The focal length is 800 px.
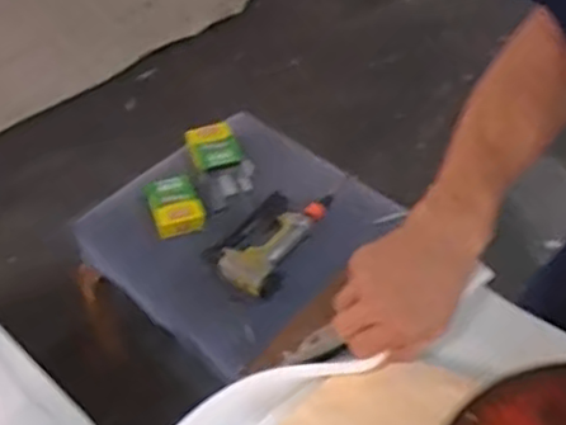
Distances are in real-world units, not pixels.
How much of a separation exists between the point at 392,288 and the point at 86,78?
2.44 meters

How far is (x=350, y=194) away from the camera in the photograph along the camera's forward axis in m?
1.40

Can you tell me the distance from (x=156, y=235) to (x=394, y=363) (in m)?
0.81

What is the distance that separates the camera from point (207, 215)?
55.14 inches

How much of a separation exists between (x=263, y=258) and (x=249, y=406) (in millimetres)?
677

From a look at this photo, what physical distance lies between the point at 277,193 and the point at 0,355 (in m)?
0.54

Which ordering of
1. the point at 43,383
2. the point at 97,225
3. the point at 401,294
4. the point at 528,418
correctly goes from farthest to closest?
the point at 97,225 > the point at 43,383 > the point at 401,294 > the point at 528,418

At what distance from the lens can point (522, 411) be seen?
0.32m

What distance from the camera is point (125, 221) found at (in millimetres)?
1389

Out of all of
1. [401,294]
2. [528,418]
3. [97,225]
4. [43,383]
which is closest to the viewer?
[528,418]

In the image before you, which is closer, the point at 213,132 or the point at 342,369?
the point at 342,369

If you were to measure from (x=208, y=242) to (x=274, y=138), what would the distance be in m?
0.23

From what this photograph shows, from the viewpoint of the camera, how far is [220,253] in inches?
51.28

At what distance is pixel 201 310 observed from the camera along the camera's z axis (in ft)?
4.43

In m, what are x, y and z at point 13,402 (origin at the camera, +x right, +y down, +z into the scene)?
(-0.430, 0.303, 1.234)

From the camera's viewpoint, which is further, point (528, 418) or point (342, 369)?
point (342, 369)

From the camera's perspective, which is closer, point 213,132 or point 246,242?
point 246,242

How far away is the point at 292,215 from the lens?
1.36m

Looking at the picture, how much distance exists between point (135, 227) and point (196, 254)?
0.381ft

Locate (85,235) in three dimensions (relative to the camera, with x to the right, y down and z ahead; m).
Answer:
(-0.346, 0.040, 1.390)

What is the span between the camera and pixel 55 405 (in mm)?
1244

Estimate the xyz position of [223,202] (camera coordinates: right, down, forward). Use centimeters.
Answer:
(-10.4, -1.8, 141.6)

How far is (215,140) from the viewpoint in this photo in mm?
1461
